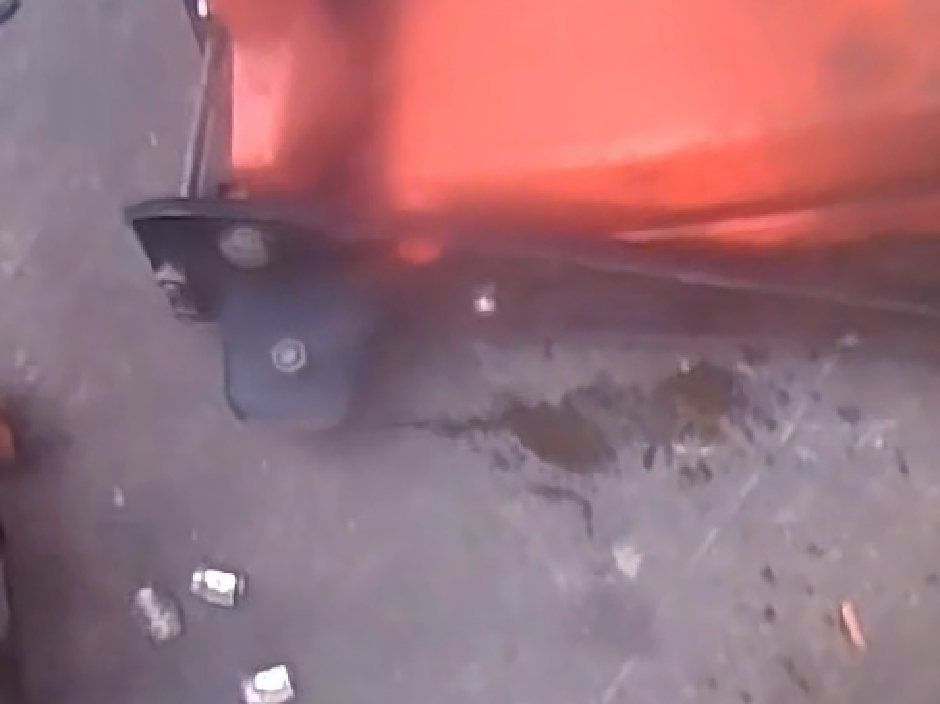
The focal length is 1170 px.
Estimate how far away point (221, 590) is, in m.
0.630
